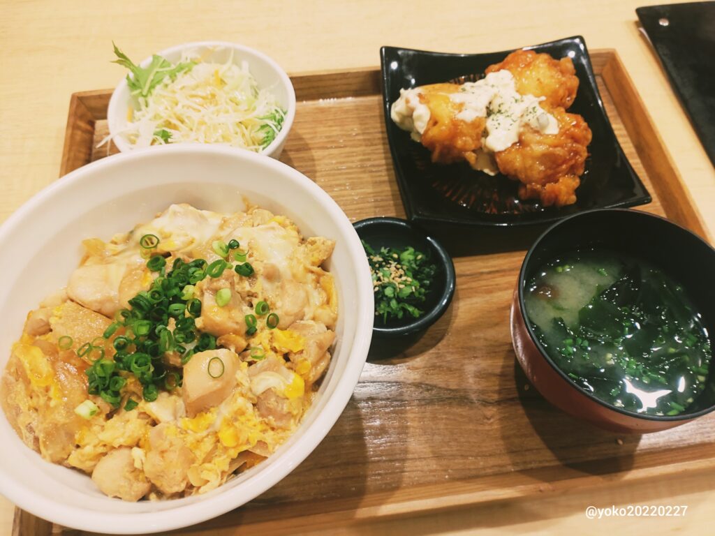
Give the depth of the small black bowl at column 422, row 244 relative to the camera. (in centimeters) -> approximately 35.4 centimeters
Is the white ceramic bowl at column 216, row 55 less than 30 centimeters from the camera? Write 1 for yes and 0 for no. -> 0
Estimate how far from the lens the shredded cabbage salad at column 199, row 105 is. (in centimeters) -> approximately 38.8 centimeters
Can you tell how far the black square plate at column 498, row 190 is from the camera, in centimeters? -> approximately 38.7 centimeters
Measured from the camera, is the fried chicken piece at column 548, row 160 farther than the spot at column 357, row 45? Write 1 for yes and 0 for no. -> 0
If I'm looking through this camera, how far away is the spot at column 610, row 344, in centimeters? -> approximately 29.3 centimeters
